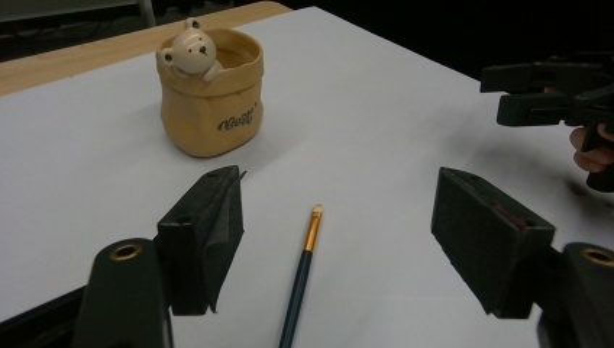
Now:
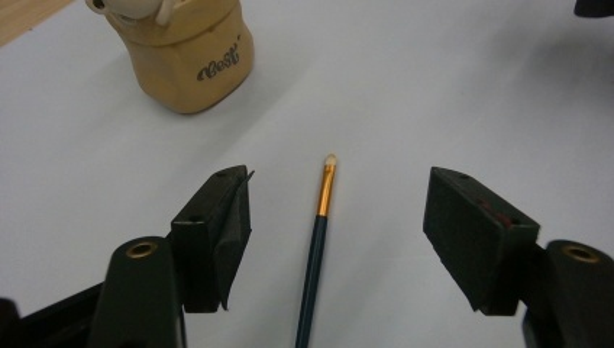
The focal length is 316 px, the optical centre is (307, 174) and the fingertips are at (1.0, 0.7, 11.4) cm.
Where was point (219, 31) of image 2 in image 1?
[243, 95]
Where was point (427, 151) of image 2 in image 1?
[399, 211]
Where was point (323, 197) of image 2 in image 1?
[310, 237]
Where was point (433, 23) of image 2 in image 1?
[404, 122]
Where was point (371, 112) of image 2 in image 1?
[353, 177]
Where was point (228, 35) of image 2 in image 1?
[249, 100]
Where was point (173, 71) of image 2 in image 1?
[200, 118]
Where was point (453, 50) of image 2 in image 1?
[419, 141]
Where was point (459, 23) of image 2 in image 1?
[423, 125]
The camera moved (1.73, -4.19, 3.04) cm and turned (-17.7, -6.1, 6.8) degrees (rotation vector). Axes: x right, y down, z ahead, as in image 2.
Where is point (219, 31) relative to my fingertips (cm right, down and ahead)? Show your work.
Same point in image 1: (243, 95)
Lens distortion: small
Without the rotation = (243, 95) rotated by (17.7, 6.1, -6.8) degrees = (255, -11)
Parallax in y = -11 - 31 = -42 px
Pixels from centre = -11 - 174 = -185 px
Depth = (focal length * move down - pixels from centre * move ahead) / parallax = (316 * (-4.19) - (-185) * 3.04) / (-42) = (-1324.04 - (-562.4)) / (-42) = -761.64 / (-42) = 18.1 cm
Right of the camera = (x - centre x) * depth / focal length = (219 - 307) * 18.1 / 316 = -5.0 cm
Down from the camera = (y - centre y) * depth / focal length = (31 - 174) * 18.1 / 316 = -8.2 cm
Offset = (right, down, depth) - fingertips = (-5.0, -8.2, 18.1) - (1.0, 0.7, 11.4) = (-6.0, -8.9, 6.7) cm
Would closing now pinch that exact spot? no
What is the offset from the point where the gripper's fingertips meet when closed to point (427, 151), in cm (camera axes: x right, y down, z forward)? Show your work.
Same point in image 1: (399, 211)
Lens distortion: small
Without the rotation = (399, 211) rotated by (17.7, 6.1, -6.8) degrees = (437, 98)
Parallax in y = 98 - 151 = -53 px
Pixels from centre = 98 - 174 = -76 px
Depth = (focal length * move down - pixels from centre * move ahead) / parallax = (316 * (-4.19) - (-76) * 3.04) / (-53) = (-1324.04 - (-231.04)) / (-53) = -1093 / (-53) = 20.6 cm
Right of the camera = (x - centre x) * depth / focal length = (427 - 307) * 20.6 / 316 = 7.8 cm
Down from the camera = (y - centre y) * depth / focal length = (151 - 174) * 20.6 / 316 = -1.5 cm
Offset = (right, down, depth) - fingertips = (7.8, -1.5, 20.6) - (1.0, 0.7, 11.4) = (6.8, -2.2, 9.2) cm
Would closing now pinch that exact spot? no
